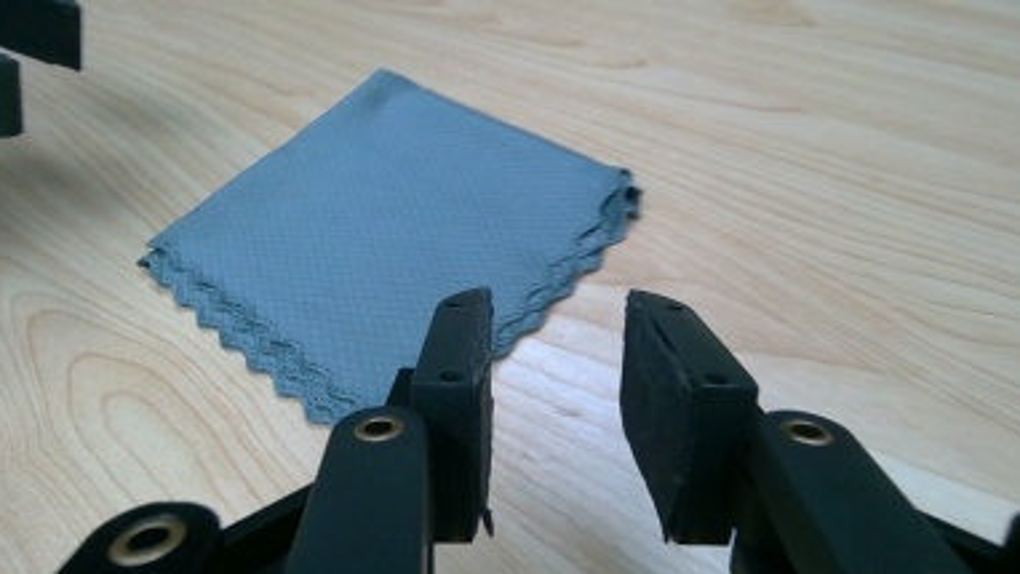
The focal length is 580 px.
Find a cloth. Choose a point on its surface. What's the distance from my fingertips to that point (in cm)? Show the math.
Where the fingertips would meet: pixel (557, 354), depth: about 11.2 cm
Cloth: pixel (415, 204), depth: about 20.3 cm
Ahead = object depth - fingertip depth = 20.3 - 11.2 = 9.1 cm
Right of the fingertips: about -4.2 cm
Down from the fingertips: about -4.7 cm
Distance = sqrt(ahead^2 + right^2 + down^2) = sqrt(9.1^2 + (-4.2)^2 + (-4.7)^2) = 11.1 cm
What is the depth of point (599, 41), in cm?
25.6
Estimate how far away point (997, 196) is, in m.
0.18
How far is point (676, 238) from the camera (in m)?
0.18
